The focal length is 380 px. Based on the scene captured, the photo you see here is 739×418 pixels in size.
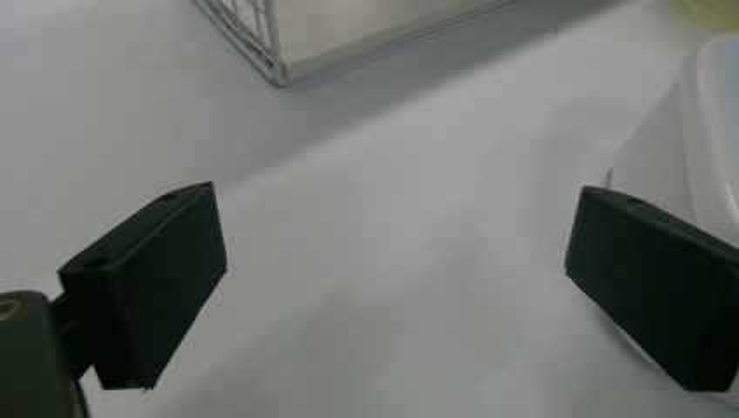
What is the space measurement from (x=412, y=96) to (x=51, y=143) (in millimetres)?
178

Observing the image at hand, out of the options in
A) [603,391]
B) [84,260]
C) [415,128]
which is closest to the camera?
[84,260]

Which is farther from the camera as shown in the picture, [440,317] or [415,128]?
[415,128]

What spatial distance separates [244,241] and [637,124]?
0.709ft

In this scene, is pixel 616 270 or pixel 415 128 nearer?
pixel 616 270

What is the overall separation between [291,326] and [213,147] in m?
0.097

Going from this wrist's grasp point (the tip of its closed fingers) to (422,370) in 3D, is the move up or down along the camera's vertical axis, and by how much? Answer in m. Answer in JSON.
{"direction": "down", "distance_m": 0.053}

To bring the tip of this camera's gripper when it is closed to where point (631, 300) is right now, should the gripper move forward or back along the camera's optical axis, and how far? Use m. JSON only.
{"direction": "back", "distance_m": 0.034}

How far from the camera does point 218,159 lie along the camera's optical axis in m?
0.175

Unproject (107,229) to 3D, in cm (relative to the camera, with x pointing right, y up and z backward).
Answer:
(-10.6, -0.8, -15.1)

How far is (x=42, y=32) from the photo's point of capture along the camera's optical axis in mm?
222

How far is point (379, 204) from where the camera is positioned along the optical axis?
0.166 metres

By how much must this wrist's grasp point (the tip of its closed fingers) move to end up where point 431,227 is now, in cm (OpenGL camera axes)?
(1.6, -0.6, -5.0)

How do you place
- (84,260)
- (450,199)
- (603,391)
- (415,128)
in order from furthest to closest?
(415,128) → (450,199) → (603,391) → (84,260)

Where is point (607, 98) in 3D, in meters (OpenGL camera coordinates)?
(0.140, 0.066, -0.222)

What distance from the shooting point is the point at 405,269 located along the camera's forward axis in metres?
0.149

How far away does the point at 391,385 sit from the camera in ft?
0.409

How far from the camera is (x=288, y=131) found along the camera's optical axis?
188mm

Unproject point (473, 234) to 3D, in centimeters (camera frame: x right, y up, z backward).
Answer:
(4.4, -1.1, -16.1)

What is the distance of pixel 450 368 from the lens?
5.07 inches

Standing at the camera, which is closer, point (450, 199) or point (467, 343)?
point (467, 343)

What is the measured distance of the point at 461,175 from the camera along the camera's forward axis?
0.587 feet

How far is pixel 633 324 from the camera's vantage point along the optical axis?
0.253 ft

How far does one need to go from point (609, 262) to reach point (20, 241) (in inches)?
7.83

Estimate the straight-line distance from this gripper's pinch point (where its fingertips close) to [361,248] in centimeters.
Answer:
4.6

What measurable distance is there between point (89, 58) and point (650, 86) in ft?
1.091

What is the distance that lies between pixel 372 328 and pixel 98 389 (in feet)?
0.271
